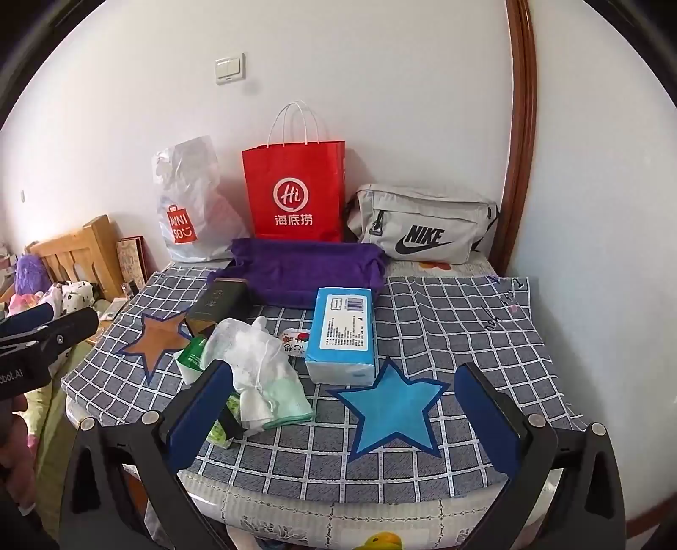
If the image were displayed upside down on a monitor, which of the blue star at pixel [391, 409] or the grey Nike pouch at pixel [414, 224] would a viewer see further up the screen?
The blue star.
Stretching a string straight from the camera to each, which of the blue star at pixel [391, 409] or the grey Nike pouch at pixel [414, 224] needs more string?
The grey Nike pouch.
